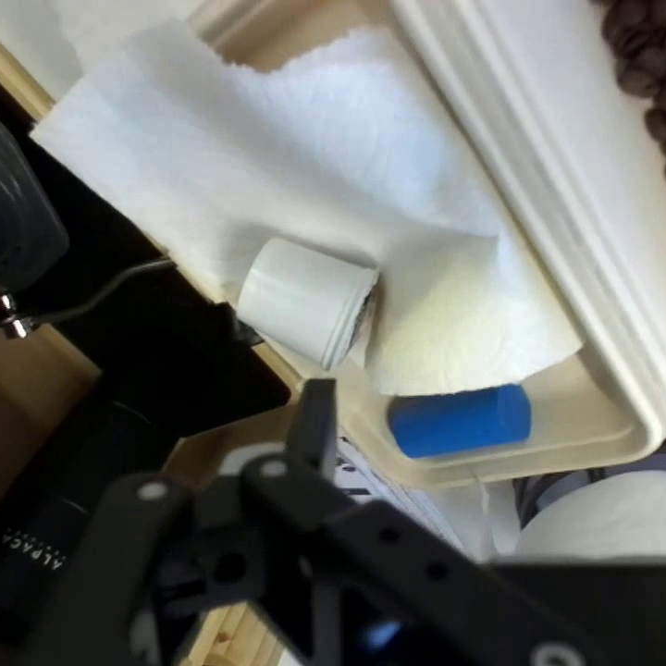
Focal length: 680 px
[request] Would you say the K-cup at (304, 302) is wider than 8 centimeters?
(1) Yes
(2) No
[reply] (2) No
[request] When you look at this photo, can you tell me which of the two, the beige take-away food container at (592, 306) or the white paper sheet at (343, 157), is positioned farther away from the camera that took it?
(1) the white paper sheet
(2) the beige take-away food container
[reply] (2) the beige take-away food container
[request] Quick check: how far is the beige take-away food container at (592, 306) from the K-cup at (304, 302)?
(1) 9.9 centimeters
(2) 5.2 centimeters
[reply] (1) 9.9 centimeters
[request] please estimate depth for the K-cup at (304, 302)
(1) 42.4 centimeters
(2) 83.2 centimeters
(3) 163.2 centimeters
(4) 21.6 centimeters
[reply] (4) 21.6 centimeters
